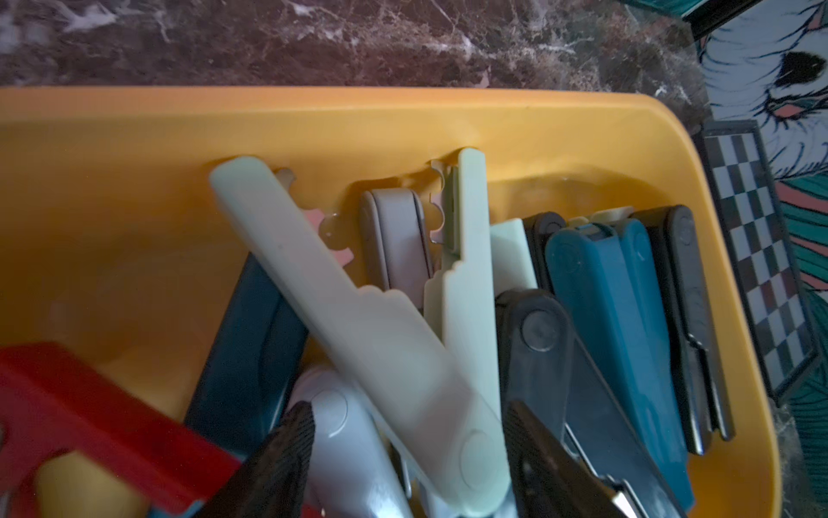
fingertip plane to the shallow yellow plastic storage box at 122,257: 4.0 cm
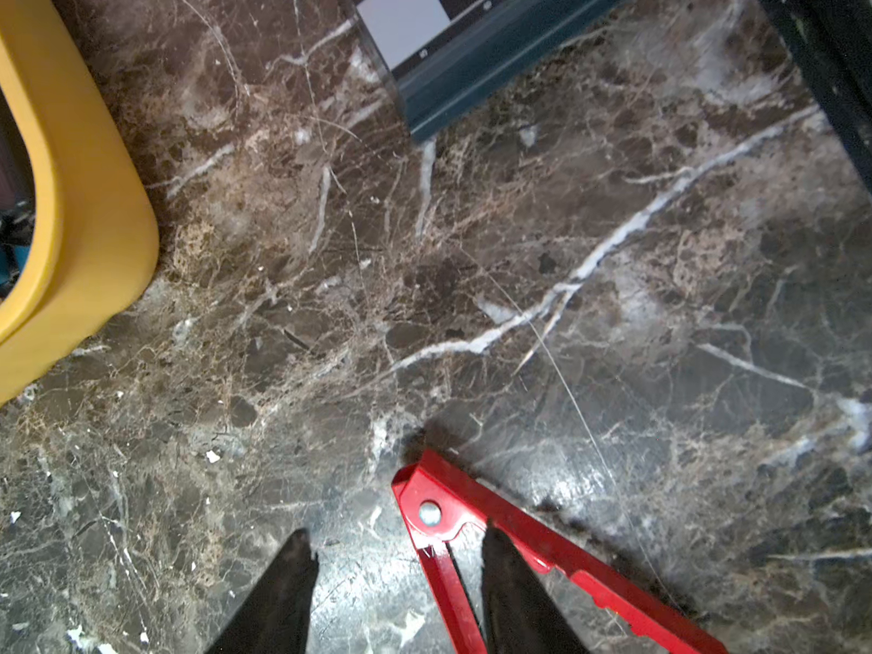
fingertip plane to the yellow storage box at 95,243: 8.9 cm
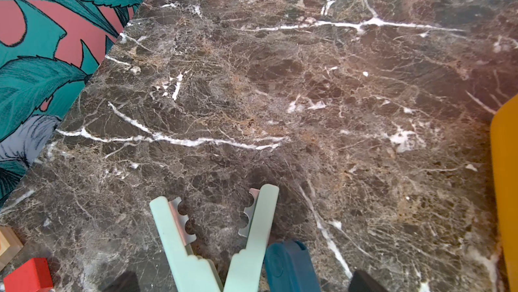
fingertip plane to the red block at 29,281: 6.8 cm
